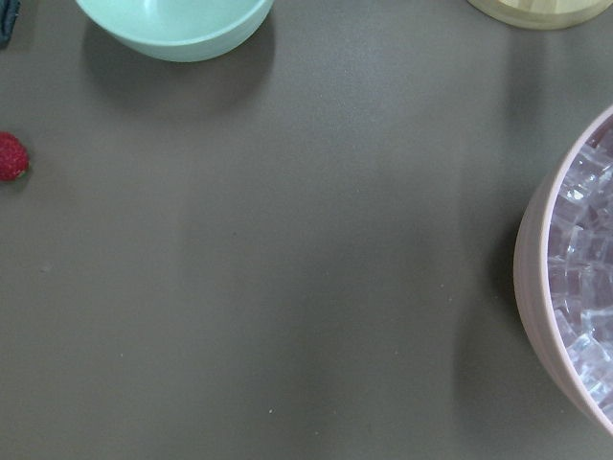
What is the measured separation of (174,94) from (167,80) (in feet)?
0.04

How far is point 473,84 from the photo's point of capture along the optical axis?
0.31 m

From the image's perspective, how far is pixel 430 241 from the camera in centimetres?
29.3

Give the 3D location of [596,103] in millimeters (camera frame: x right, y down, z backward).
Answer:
(202, -87, -308)

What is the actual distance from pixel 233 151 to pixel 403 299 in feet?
0.49

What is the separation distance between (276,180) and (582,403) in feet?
0.68

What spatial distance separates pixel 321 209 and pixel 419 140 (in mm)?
83

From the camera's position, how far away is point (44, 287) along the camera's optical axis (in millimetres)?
287

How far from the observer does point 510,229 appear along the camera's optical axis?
29.5cm

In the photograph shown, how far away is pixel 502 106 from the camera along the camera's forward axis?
30.7 cm

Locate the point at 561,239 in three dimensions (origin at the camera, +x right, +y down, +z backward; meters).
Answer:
(0.146, 0.006, -0.254)

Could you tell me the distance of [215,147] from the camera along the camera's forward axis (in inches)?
11.88

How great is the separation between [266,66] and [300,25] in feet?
0.13

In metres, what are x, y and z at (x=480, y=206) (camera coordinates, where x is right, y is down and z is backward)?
(0.116, -0.015, -0.297)

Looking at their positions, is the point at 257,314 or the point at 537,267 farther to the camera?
the point at 257,314

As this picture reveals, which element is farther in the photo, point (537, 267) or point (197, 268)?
point (197, 268)

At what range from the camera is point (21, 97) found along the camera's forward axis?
0.31 metres

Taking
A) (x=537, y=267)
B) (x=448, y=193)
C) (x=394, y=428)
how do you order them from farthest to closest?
(x=448, y=193), (x=394, y=428), (x=537, y=267)

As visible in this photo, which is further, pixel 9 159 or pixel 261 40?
pixel 261 40

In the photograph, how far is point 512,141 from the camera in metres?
0.30

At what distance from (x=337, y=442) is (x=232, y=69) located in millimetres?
257

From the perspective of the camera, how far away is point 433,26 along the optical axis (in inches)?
12.44

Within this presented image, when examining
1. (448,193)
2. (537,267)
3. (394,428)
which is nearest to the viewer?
(537,267)
